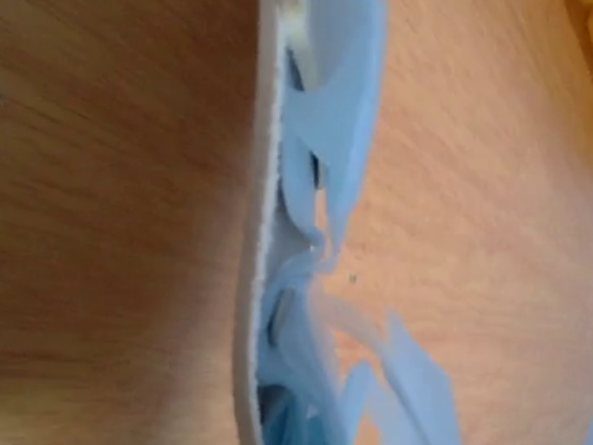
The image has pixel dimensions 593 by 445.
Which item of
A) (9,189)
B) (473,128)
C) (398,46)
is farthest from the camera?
(473,128)

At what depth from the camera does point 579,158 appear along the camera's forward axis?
384 mm

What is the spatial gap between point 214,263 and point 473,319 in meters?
0.191

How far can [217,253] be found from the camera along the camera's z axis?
0.499 ft

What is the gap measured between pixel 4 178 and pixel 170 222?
0.127ft

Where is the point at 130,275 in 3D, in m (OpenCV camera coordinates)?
(-0.034, 0.011, 0.132)

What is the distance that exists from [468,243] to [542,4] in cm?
10.4

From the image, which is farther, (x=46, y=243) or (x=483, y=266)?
(x=483, y=266)

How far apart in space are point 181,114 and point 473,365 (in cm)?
24.3

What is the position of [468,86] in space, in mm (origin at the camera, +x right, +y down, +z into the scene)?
(63, -49, 239)

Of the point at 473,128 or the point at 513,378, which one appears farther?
the point at 513,378

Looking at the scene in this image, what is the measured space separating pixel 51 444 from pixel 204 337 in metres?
0.043

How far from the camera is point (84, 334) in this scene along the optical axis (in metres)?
0.126

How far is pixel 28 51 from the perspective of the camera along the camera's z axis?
4.14 inches

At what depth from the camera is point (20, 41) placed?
0.104 metres

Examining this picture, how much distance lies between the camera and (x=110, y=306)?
13.0 cm

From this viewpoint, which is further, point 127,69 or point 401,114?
point 401,114

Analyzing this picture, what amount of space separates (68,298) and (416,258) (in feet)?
0.484

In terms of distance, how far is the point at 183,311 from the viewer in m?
0.147

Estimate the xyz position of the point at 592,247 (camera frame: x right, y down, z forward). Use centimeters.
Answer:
(21.8, 1.8, 47.2)

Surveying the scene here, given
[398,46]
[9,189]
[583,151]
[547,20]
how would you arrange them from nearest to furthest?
[9,189] < [398,46] < [547,20] < [583,151]

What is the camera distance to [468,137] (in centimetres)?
24.9

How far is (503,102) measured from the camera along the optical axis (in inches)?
10.57
